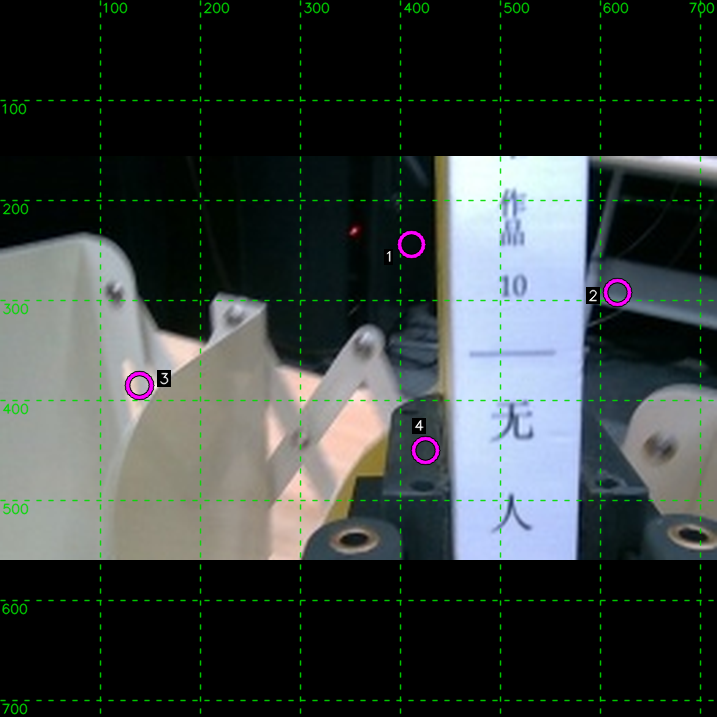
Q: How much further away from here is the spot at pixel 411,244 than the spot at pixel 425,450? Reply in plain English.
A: The camera's distance to the spot at pixel 411,244 is greater than its distance to the spot at pixel 425,450 by 5.6 feet.
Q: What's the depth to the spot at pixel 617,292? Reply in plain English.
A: From where the picture was taken, the spot at pixel 617,292 is about 5.8 feet away.
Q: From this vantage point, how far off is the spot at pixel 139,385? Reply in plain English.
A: The distance from the camera to the spot at pixel 139,385 comes out to 0.9 feet.
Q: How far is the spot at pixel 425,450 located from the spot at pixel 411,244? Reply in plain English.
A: The real-world distance between the spot at pixel 425,450 and the spot at pixel 411,244 is approximately 5.7 feet.
